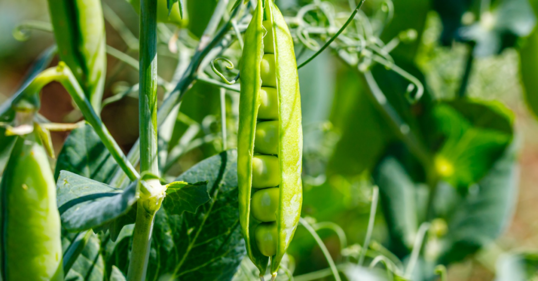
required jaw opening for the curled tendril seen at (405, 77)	0.3 inches
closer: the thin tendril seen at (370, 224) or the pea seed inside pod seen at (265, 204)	The pea seed inside pod
